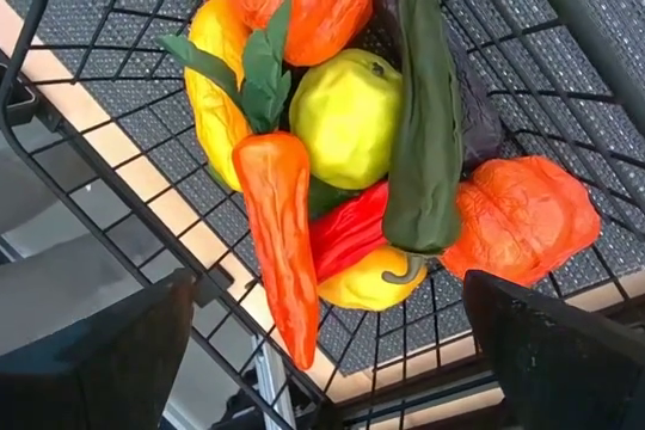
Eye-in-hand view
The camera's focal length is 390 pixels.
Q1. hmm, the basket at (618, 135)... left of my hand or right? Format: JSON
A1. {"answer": "right"}

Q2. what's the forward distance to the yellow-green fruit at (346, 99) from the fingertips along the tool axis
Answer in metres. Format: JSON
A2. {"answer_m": 0.105}

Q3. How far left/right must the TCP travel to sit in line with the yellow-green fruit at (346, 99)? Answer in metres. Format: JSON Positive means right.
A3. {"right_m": 0.014}

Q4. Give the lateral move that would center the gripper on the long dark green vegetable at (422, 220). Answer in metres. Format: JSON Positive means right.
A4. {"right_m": 0.045}

